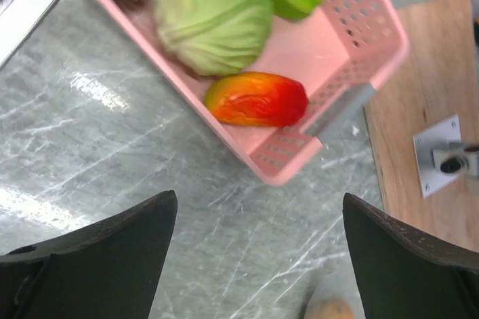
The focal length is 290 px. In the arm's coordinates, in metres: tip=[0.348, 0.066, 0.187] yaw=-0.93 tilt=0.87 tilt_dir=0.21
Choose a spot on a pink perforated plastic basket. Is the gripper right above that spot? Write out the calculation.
Pink perforated plastic basket: at (283, 152)
Spot straight below the gripper: (190, 162)
Error right in the image ≈ 0.076 m
Error up in the image ≈ 0.013 m
Image right, in the arm's axes = (cos(yaw), sin(yaw)) = (cos(-0.93), sin(-0.93)) = (0.598, -0.802)
Image up, in the arm's axes = (-sin(yaw), cos(yaw)) = (0.802, 0.598)
Move = error right · image right + error up · image up = 0.076 · (0.598, -0.802) + 0.013 · (0.802, 0.598) = (0.056, -0.053) m
New position = tip + move = (0.348, 0.066) + (0.056, -0.053) = (0.404, 0.013) m
Distance to move = √(0.056² + (-0.053)²) = 0.077 m
Lined up (within 0.02 m)? 0.077 ≥ 0.02, so no
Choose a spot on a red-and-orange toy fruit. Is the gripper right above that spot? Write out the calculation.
Red-and-orange toy fruit: at (259, 100)
Spot straight below the gripper: (190, 162)
Error right in the image ≈ 0.053 m
Error up in the image ≈ 0.061 m
Image right, in the arm's axes = (cos(yaw), sin(yaw)) = (cos(-0.93), sin(-0.93)) = (0.598, -0.802)
Image up, in the arm's axes = (-sin(yaw), cos(yaw)) = (0.802, 0.598)
Move = error right · image right + error up · image up = 0.053 · (0.598, -0.802) + 0.061 · (0.802, 0.598) = (0.081, -0.006) m
New position = tip + move = (0.348, 0.066) + (0.081, -0.006) = (0.429, 0.060) m
Distance to move = √(0.081² + (-0.006)²) = 0.081 m
Lined up (within 0.02 m)? 0.081 ≥ 0.02, so no
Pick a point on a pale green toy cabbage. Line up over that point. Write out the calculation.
Pale green toy cabbage: at (211, 30)
Spot straight below the gripper: (190, 162)
Error right in the image ≈ 0.002 m
Error up in the image ≈ 0.110 m
Image right, in the arm's axes = (cos(yaw), sin(yaw)) = (cos(-0.93), sin(-0.93)) = (0.598, -0.802)
Image up, in the arm's axes = (-sin(yaw), cos(yaw)) = (0.802, 0.598)
Move = error right · image right + error up · image up = 0.002 · (0.598, -0.802) + 0.110 · (0.802, 0.598) = (0.089, 0.064) m
New position = tip + move = (0.348, 0.066) + (0.089, 0.064) = (0.437, 0.130) m
Distance to move = √(0.089² + 0.064²) = 0.110 m
Lined up before the move (within 0.02 m)? 0.110 ≥ 0.02, so no
